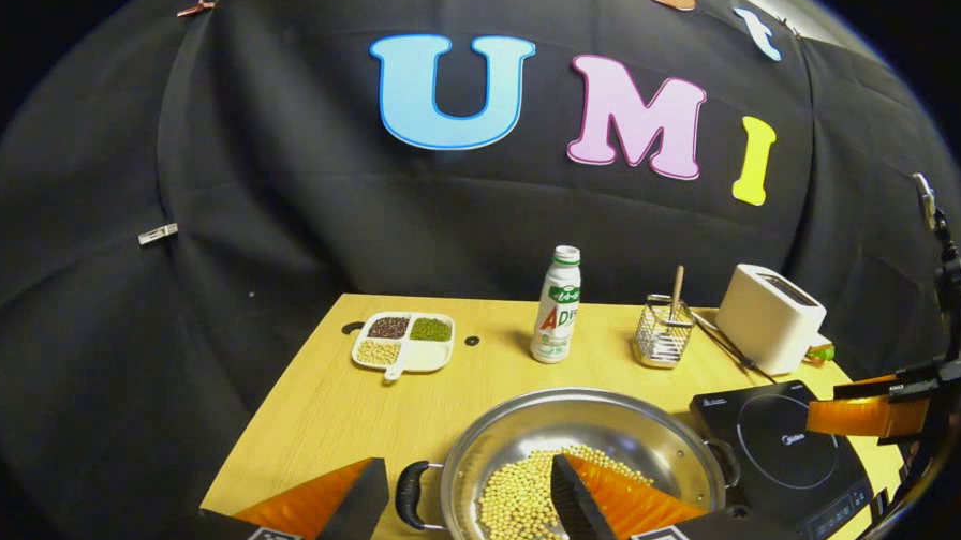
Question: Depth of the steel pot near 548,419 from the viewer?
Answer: 37 centimeters

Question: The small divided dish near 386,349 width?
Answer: 16 centimeters

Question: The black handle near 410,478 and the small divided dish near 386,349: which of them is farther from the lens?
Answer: The small divided dish

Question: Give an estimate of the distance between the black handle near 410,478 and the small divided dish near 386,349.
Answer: 30 centimeters

